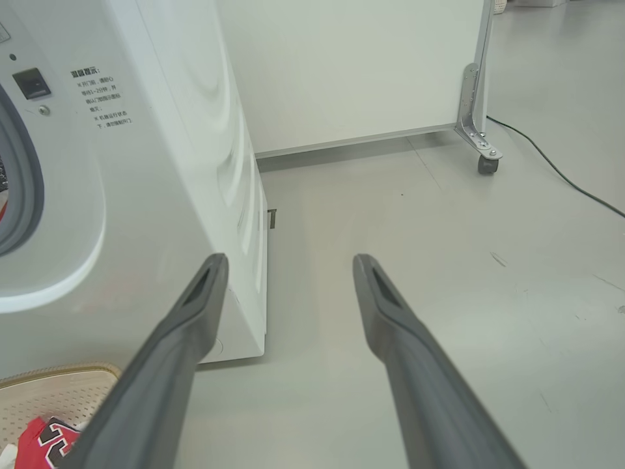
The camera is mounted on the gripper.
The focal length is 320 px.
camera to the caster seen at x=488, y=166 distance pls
81 centimeters

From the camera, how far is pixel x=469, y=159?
88 centimeters

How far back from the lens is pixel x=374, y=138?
91 centimeters

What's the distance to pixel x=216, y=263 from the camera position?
9 centimeters

